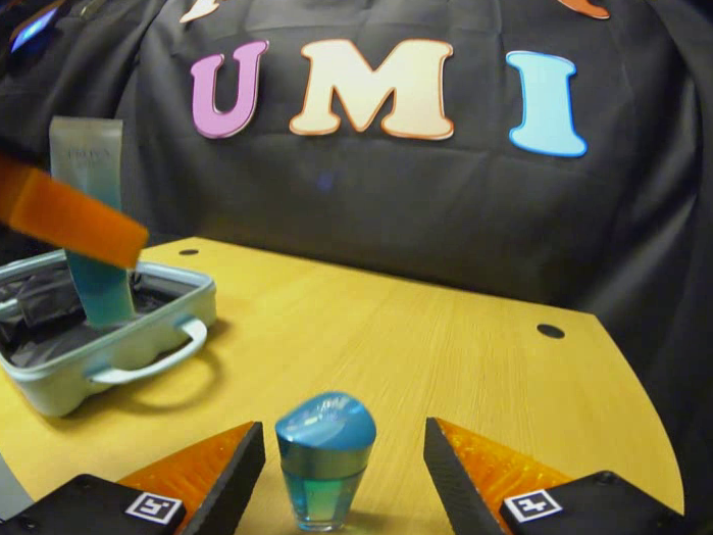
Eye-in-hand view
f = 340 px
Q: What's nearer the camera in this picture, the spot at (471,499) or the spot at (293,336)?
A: spot at (471,499)
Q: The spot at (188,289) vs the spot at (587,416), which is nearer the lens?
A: spot at (587,416)
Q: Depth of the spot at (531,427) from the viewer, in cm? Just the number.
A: 29.6
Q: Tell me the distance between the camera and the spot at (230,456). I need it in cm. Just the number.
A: 10.4
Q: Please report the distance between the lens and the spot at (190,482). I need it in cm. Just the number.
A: 8.0
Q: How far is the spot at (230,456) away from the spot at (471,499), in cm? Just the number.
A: 9.4
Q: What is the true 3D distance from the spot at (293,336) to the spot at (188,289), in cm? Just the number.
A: 17.9
